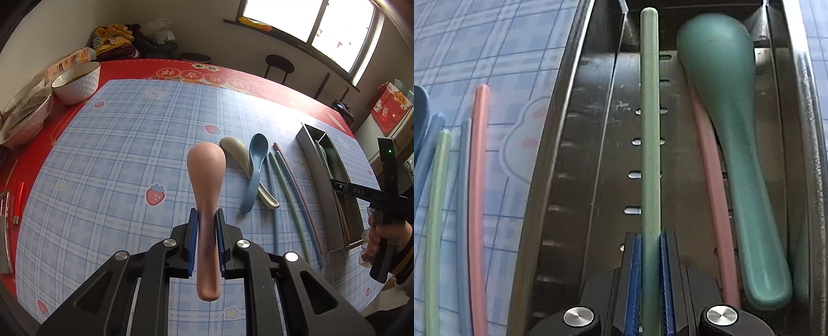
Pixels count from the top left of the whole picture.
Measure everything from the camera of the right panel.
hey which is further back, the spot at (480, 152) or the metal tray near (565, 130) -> spot at (480, 152)
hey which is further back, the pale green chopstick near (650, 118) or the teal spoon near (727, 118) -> teal spoon
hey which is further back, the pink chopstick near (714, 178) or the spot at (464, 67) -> spot at (464, 67)
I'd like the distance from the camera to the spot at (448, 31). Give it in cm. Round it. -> 25
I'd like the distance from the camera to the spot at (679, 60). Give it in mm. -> 177
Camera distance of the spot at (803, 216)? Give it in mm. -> 103
